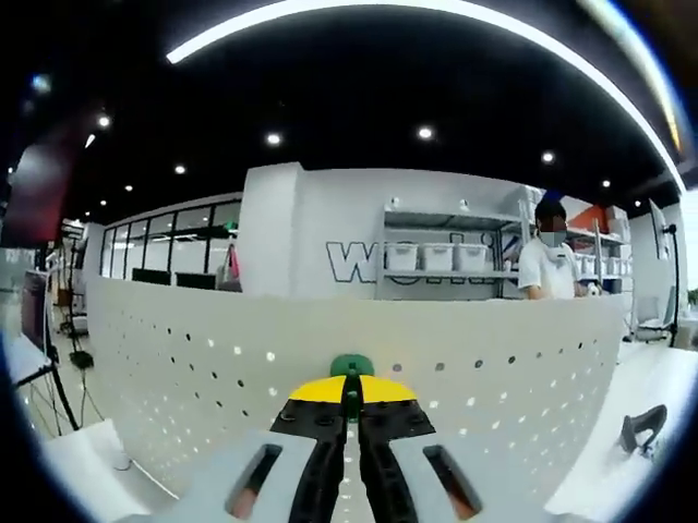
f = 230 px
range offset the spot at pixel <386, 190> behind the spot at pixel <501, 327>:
2.5 m
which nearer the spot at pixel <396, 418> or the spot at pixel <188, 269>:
the spot at pixel <396, 418>
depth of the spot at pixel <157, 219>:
3.5 m
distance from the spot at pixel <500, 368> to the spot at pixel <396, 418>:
0.1 m
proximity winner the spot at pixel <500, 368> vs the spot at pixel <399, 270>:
the spot at pixel <500, 368>
